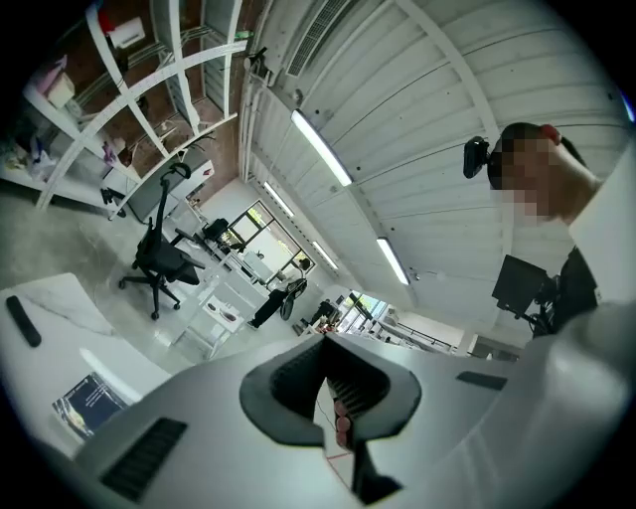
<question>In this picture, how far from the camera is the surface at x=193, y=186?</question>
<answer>71.1 inches</answer>
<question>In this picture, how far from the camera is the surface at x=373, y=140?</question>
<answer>56.0 inches</answer>
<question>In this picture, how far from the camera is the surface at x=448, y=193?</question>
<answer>50.5 inches</answer>
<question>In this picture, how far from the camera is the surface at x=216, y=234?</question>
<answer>140.3 inches</answer>
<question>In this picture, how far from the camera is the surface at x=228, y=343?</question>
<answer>63.7 inches</answer>
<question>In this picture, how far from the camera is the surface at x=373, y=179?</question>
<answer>70.1 inches</answer>
